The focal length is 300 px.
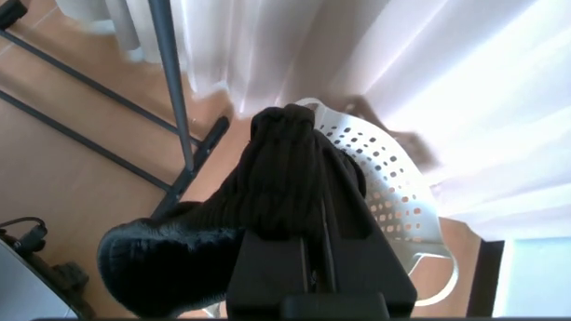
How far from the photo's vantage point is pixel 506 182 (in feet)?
2.510

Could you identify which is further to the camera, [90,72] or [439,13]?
[90,72]

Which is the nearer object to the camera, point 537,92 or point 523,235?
point 537,92

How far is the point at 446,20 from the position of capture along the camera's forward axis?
502mm

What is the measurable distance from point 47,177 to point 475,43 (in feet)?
3.397

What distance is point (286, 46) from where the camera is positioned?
0.715m

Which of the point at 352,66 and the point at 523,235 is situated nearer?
the point at 352,66

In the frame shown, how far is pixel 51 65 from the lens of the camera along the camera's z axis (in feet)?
2.996

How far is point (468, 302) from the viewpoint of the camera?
1002mm

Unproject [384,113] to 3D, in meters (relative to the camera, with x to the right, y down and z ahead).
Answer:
(0.234, -0.114, 0.729)

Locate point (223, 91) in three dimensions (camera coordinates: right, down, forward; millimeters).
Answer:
(-213, -234, 1025)

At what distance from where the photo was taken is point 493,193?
2.683ft

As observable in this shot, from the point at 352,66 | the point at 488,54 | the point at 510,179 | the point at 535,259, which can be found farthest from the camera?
the point at 535,259

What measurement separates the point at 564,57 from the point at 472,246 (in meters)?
0.790

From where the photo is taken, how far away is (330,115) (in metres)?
0.695

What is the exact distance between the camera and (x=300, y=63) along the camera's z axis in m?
0.772

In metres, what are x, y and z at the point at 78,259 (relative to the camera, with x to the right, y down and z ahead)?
(-0.535, 0.255, 0.768)

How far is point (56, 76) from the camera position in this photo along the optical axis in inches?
35.60

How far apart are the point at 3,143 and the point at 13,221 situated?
22.7 centimetres

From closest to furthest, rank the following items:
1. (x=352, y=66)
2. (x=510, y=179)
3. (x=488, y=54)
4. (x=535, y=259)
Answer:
1. (x=488, y=54)
2. (x=352, y=66)
3. (x=510, y=179)
4. (x=535, y=259)

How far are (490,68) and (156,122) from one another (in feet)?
2.800

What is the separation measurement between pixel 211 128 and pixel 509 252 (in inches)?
40.18

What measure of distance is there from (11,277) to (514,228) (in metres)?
1.231
